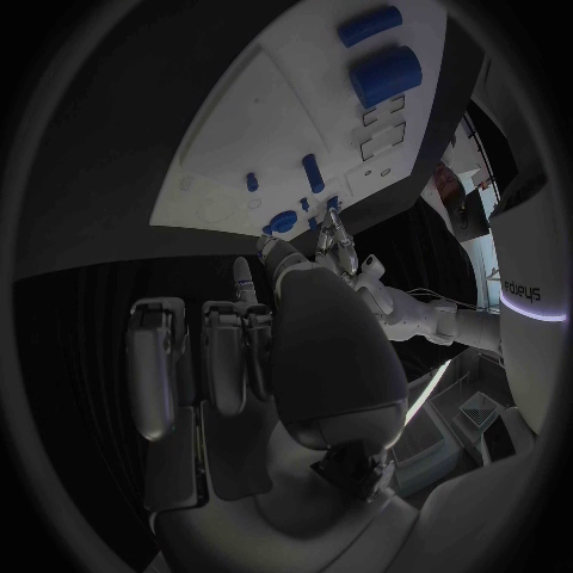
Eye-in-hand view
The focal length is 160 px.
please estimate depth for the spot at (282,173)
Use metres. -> ~0.182 metres
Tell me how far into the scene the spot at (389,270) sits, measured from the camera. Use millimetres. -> ~1068 millimetres
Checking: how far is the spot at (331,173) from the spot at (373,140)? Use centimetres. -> ~9.1 centimetres
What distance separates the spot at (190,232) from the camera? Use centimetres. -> ~25.1 centimetres
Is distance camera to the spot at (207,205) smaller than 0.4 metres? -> yes
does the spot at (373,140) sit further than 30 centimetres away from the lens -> no
